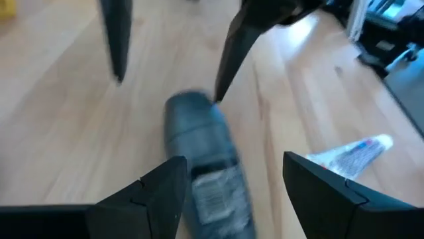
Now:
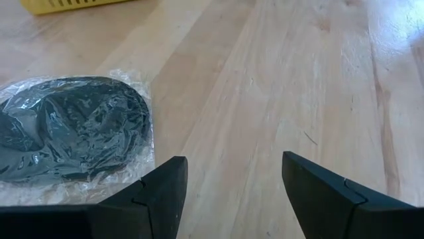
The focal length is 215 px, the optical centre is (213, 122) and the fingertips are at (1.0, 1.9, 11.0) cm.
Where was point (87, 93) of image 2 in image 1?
out of view
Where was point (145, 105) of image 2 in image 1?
out of view
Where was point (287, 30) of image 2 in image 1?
[177, 51]
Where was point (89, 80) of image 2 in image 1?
out of view
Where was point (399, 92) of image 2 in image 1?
[278, 105]
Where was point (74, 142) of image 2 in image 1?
out of view
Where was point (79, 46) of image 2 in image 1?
out of view
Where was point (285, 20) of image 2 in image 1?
[174, 42]
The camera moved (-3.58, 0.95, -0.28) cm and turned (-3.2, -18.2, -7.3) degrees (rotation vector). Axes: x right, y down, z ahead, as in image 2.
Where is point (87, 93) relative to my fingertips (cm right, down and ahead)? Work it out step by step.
Match in image 1: out of view, so can't triangulate
Estimated depth ≈ 15.5 cm
Right of the camera = (x - centre x) * depth / focal length = (87 - 213) * 15.5 / 215 = -9.1 cm
Down from the camera = (y - centre y) * depth / focal length = (93 - 122) * 15.5 / 215 = -2.1 cm
From the fingertips = (right, down, depth) - fingertips = (-9.1, -2.1, 15.5) - (1.0, 1.9, 11.0) = (-10.1, -4.0, 4.5) cm
Between the fingers? no
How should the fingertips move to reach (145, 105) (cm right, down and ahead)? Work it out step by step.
Match in image 1: out of view, so can't triangulate
Estimated depth ≈ 15.7 cm
Right of the camera = (x - centre x) * depth / focal length = (145 - 213) * 15.7 / 215 = -5.0 cm
Down from the camera = (y - centre y) * depth / focal length = (105 - 122) * 15.7 / 215 = -1.2 cm
From the fingertips = (right, down, depth) - fingertips = (-5.0, -1.2, 15.7) - (1.0, 1.9, 11.0) = (-6.0, -3.1, 4.7) cm
Between the fingers? no
